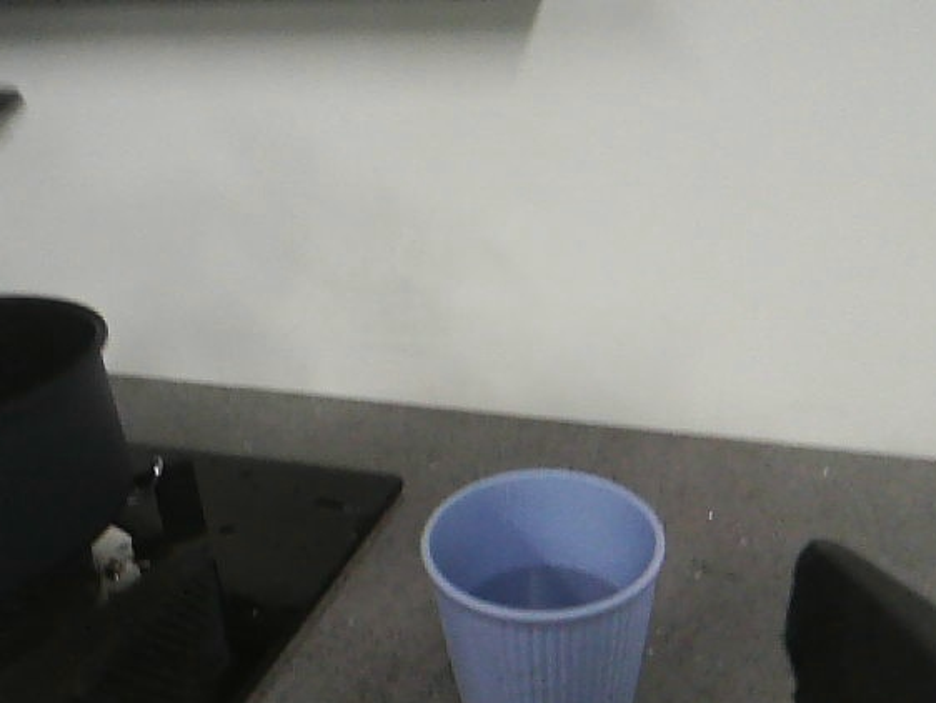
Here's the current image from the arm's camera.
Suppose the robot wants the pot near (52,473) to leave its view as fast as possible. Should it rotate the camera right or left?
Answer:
right
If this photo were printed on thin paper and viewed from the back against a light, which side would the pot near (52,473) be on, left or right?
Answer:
right
